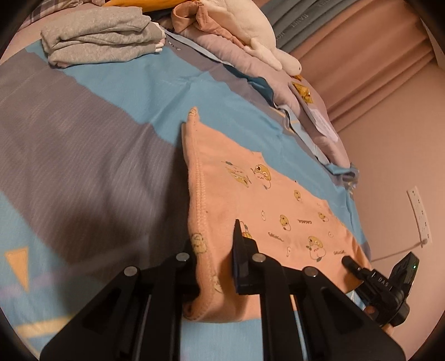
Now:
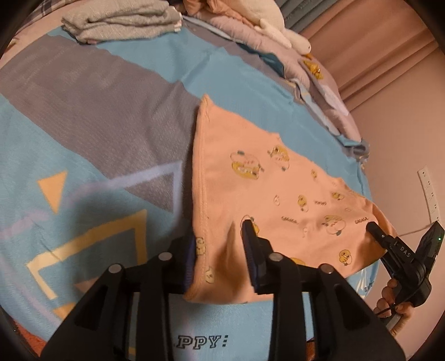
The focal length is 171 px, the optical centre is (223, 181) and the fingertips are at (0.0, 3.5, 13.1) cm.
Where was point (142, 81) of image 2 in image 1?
[106, 125]
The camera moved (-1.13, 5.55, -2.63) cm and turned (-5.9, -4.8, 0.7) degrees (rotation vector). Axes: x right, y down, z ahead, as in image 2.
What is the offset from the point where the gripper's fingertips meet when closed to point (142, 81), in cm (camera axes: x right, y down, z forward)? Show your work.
In image 1: (106, 125)
Lens distortion: too large to triangulate
Estimated depth ≈ 17.7 cm
Right of the camera ≈ -10.6 cm
Down from the camera ≈ -13.1 cm
Offset = (right, down, depth) - fingertips = (-10.6, -13.1, 17.7) - (0.0, 3.5, 13.1) = (-10.6, -16.6, 4.6) cm
Would the fingertips close on that exact spot? no
